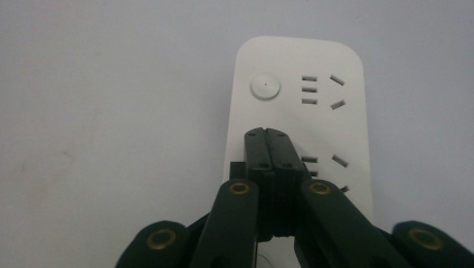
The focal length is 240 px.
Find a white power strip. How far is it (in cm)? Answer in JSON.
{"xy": [312, 120], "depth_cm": 11.4}
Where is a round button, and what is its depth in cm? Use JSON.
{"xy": [265, 86], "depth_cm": 11.7}
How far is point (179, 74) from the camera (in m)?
0.156
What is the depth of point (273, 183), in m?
0.073
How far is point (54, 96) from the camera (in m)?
0.151
